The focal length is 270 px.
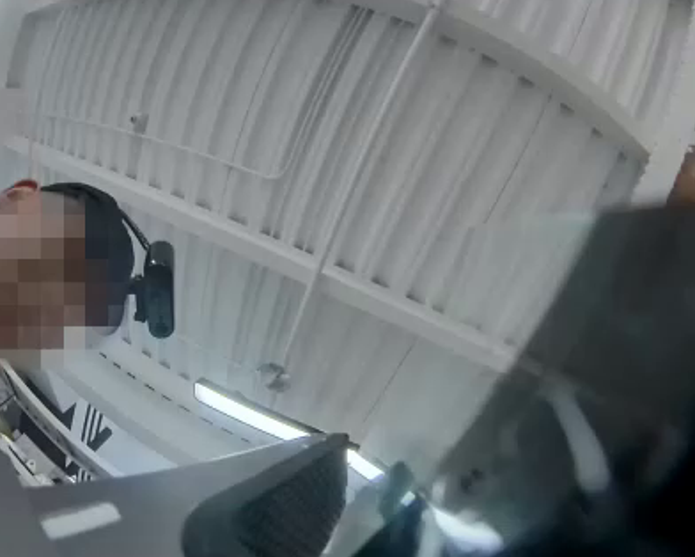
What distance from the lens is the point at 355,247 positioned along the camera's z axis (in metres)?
1.530

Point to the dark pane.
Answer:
[688, 376]

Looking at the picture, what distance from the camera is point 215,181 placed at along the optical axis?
5.266 ft

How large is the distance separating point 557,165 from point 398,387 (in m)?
1.718

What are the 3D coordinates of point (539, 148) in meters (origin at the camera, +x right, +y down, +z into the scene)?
(0.988, -0.716, 1.154)

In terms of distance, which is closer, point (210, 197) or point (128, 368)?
point (210, 197)

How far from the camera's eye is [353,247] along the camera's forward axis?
1.532m

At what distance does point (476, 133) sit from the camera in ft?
3.984

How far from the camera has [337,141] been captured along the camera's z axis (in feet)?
4.551

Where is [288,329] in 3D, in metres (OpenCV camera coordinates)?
(-0.411, 0.342, 1.804)

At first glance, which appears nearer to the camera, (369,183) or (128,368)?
(369,183)

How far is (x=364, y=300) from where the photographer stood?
57.03 inches

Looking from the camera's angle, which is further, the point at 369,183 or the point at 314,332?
the point at 314,332

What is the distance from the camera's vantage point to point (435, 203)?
136.7cm

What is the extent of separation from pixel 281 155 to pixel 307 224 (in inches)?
16.70

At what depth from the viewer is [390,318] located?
1454mm

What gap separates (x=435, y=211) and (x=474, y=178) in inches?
10.72

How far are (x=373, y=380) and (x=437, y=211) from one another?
3.954ft
